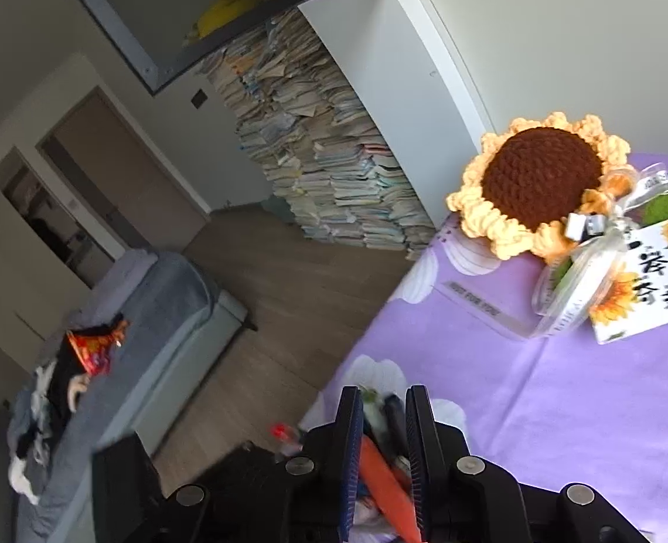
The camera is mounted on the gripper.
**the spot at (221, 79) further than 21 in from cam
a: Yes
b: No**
a: Yes

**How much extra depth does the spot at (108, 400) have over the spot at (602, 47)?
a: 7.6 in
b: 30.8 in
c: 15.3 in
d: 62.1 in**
b: 30.8 in

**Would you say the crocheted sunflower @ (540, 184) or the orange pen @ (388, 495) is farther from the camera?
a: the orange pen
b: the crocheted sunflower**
b: the crocheted sunflower

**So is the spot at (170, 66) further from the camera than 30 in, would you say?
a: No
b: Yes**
a: No

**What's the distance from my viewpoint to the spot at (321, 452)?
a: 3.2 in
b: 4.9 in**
a: 3.2 in

